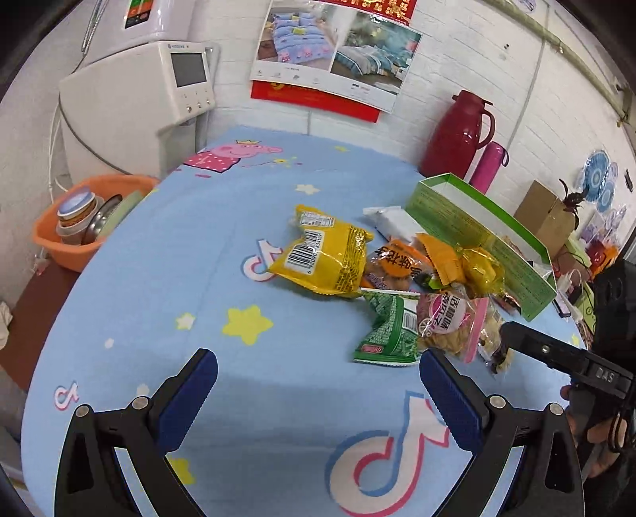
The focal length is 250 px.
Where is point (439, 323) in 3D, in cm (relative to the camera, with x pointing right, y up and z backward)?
(10.0, -3.6, -18.4)

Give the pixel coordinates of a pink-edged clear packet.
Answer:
(453, 322)

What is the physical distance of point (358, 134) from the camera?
61.9cm

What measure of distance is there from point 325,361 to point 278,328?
46mm

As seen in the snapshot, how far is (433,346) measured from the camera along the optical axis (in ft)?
0.607

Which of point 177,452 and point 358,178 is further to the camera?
point 358,178

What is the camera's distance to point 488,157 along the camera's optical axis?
0.507 meters

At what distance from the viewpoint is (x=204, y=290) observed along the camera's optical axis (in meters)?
0.200

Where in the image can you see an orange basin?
[83, 222]

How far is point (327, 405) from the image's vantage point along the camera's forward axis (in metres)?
0.158

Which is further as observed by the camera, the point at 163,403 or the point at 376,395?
the point at 376,395

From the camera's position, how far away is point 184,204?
279mm

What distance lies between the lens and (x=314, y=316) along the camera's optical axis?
0.209 metres

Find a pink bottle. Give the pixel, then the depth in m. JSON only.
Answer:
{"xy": [489, 167], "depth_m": 0.521}

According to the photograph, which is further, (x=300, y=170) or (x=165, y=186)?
(x=300, y=170)

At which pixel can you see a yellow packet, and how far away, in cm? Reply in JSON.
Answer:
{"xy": [322, 254], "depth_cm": 20.7}

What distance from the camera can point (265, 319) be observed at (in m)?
0.197

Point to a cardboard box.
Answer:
(545,214)

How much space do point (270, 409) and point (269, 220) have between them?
0.217 metres

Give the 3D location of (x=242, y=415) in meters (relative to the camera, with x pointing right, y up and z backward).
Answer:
(-0.051, -0.091, -0.140)

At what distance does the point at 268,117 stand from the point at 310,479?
76.7 centimetres

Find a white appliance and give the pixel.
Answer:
(139, 111)

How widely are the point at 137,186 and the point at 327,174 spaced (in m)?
0.454
